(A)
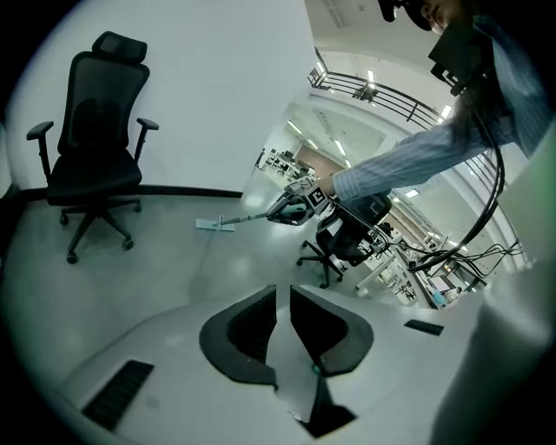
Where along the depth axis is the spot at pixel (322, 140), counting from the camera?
428.4 cm
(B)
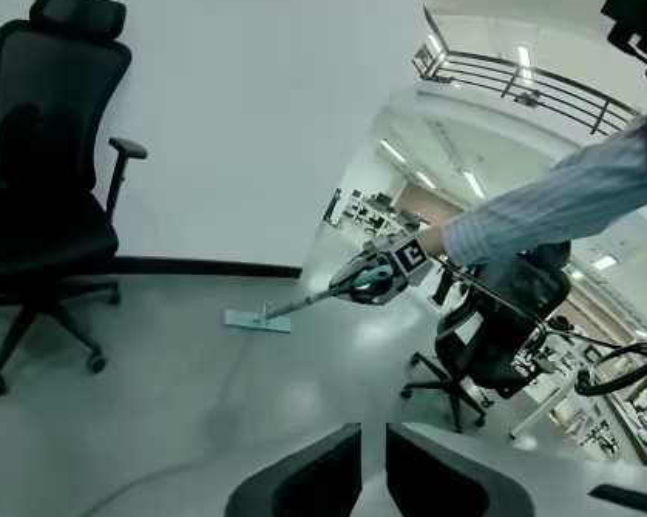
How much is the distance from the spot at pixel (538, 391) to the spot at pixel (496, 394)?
144.1 cm
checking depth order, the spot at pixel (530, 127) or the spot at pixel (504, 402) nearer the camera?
the spot at pixel (504, 402)
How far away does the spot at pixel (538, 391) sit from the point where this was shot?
195.2 cm
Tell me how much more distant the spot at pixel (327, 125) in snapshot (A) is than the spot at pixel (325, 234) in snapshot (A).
242.8 cm
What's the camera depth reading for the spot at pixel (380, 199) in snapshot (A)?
78.9 cm
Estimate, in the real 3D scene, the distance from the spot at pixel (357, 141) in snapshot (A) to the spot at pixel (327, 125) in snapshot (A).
111.0 cm
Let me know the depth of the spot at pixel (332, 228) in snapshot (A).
113.9 cm
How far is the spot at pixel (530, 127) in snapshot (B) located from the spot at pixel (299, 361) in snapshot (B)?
343.7 cm
